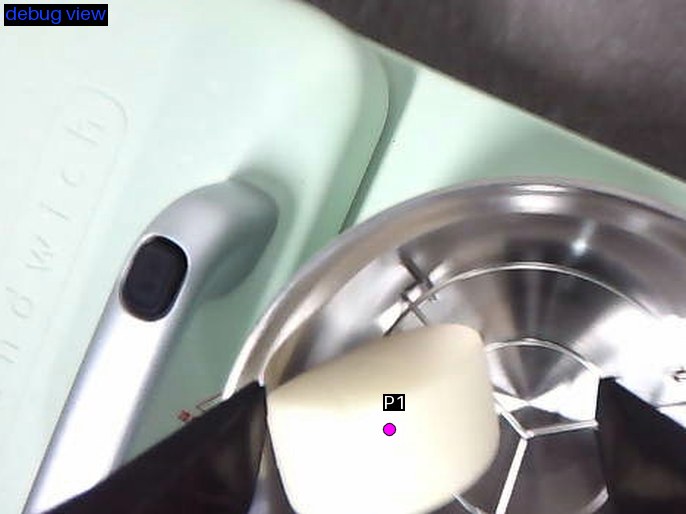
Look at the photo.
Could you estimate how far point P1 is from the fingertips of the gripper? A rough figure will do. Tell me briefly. approx 33 mm
